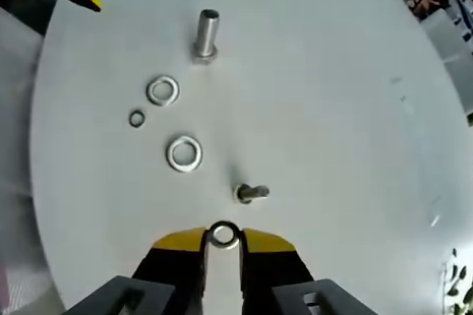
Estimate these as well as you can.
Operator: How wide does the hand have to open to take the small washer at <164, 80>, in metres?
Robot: 0.034 m
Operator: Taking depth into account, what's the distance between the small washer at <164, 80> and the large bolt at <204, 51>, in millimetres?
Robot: 54 mm
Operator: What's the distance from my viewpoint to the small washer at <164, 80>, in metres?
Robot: 0.223 m
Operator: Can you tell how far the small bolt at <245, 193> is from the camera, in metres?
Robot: 0.178 m
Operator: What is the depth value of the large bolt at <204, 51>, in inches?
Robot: 8.7 in
